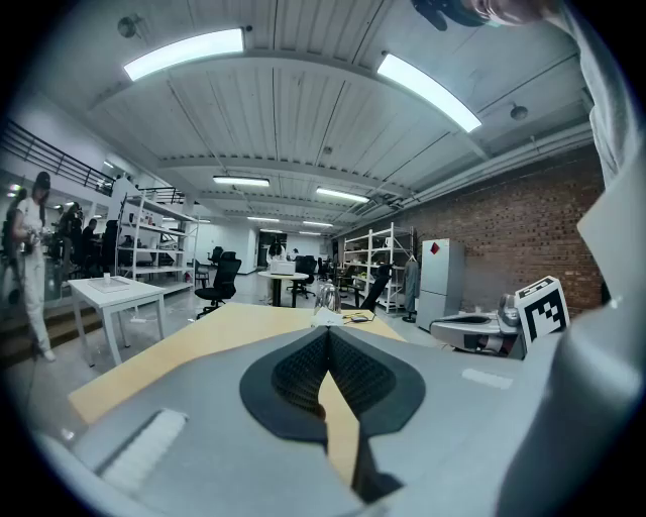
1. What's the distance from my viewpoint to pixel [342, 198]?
4.148 metres
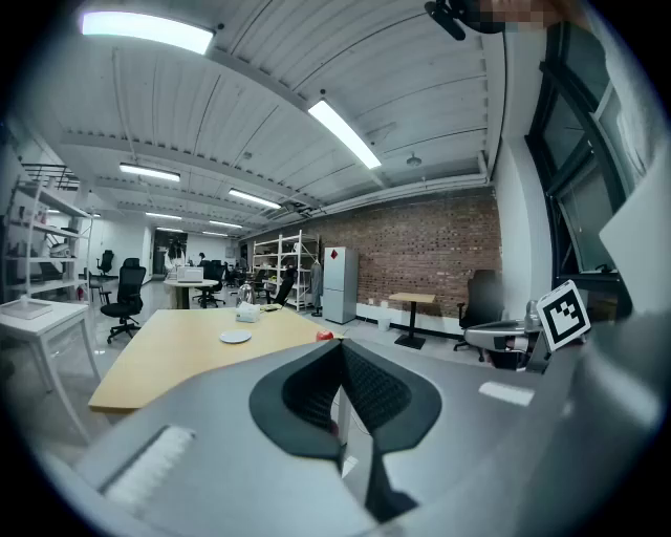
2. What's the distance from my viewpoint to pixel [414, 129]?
1.507 metres
